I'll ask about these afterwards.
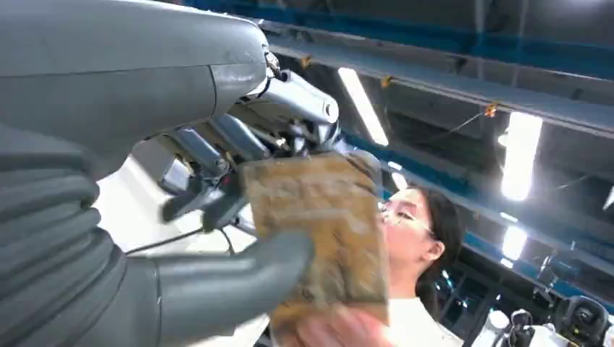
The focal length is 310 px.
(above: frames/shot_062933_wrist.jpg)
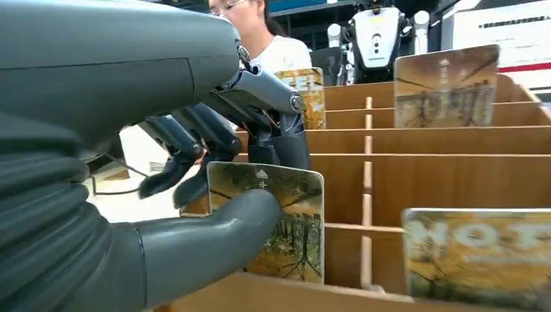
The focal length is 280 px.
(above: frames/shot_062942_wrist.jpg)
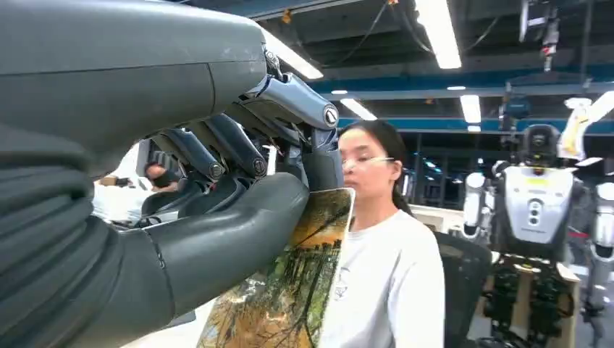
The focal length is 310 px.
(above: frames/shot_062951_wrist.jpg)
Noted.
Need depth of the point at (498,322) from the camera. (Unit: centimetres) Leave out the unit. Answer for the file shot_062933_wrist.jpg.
168
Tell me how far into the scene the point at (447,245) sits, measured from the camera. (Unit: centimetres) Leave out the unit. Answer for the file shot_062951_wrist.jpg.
80
